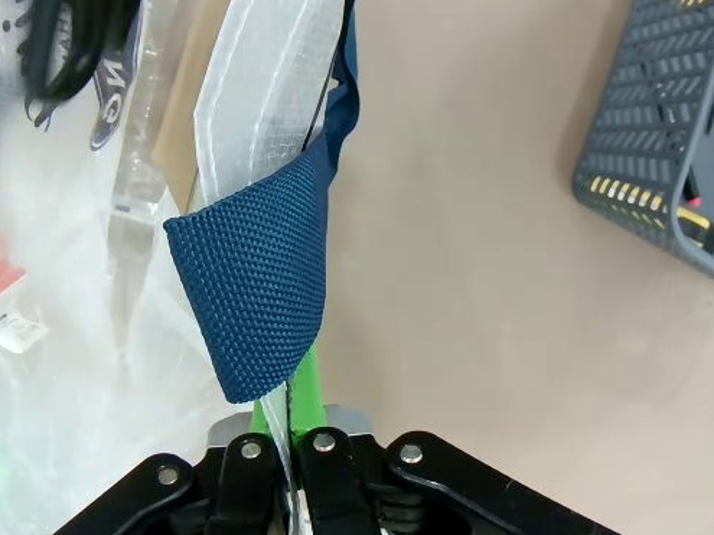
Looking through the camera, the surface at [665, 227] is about 23 centimeters away.
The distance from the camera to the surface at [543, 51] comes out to 34 centimeters.
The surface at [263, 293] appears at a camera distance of 10 centimeters.
